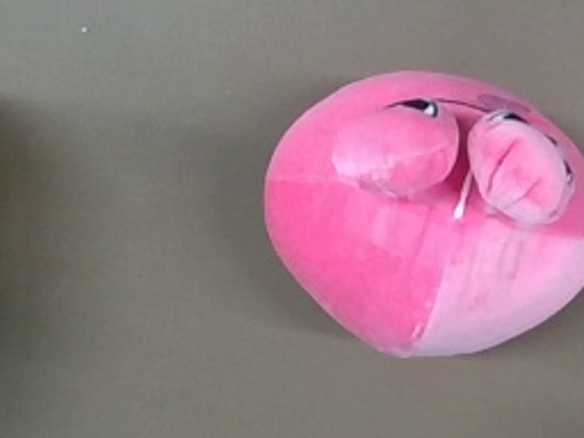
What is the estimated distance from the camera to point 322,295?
0.481m

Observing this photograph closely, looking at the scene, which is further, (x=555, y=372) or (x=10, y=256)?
(x=10, y=256)

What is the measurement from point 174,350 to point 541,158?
312 mm

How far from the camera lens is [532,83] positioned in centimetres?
53.0

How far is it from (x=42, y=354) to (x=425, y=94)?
0.327 metres

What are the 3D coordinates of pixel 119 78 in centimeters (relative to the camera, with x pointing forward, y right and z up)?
(58.1, -10.4, 8.7)

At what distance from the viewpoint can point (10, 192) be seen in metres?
0.606

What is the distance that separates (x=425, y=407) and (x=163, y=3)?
304mm

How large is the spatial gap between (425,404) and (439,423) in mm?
16

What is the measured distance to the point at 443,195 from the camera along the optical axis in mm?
411

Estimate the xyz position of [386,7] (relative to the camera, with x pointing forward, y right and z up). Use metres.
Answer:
(0.541, 0.058, 0.129)

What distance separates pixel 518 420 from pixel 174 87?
30.7 centimetres

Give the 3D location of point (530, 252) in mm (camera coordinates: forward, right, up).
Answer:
(432, 119, -17)

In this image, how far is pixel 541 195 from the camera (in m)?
0.374

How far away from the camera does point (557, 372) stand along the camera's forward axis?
1.822ft

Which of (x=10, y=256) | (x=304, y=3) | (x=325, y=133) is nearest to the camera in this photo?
(x=325, y=133)

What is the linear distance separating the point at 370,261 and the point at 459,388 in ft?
0.568

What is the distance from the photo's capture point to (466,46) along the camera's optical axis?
535 millimetres

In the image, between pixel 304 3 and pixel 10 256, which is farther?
pixel 10 256

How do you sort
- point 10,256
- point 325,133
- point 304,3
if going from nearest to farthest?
point 325,133, point 304,3, point 10,256

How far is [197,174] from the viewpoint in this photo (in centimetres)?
58.1

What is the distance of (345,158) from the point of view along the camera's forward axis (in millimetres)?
387
